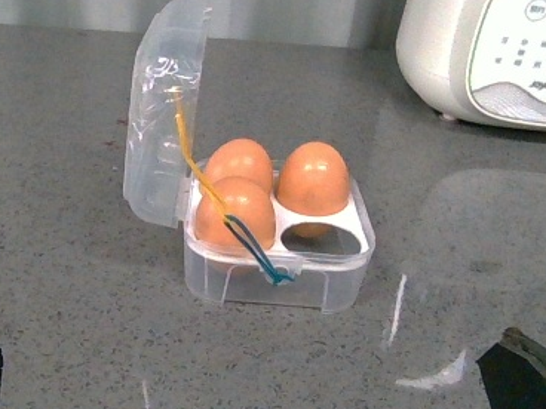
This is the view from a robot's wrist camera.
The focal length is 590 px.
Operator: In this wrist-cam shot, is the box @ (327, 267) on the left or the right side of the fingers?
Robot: right
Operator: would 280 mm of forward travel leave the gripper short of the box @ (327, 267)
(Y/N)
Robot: N
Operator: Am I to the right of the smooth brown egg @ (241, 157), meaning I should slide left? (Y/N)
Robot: N
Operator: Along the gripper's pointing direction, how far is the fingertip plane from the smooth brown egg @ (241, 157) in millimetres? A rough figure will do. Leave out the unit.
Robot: 228
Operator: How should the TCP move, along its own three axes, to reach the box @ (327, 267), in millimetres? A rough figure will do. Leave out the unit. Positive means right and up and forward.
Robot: [60, -96, 167]
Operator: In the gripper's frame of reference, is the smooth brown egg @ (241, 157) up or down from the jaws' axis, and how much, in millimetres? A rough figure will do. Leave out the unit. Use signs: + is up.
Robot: -63
